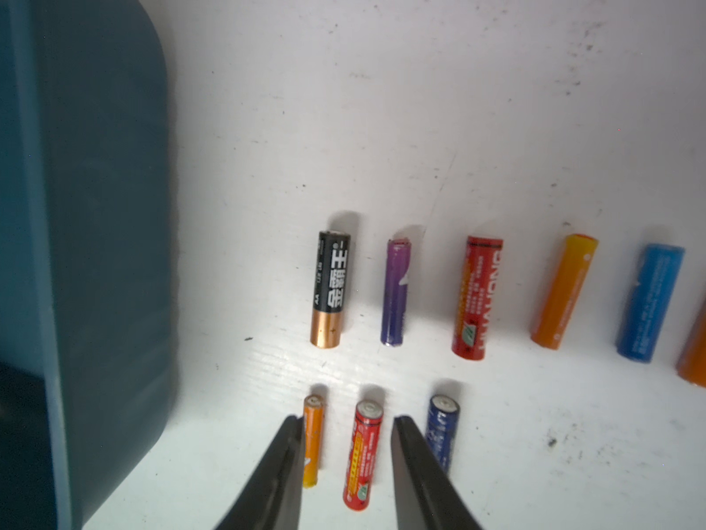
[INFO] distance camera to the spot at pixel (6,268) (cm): 15.5
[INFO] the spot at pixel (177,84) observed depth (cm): 13.0
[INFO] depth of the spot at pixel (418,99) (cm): 12.0
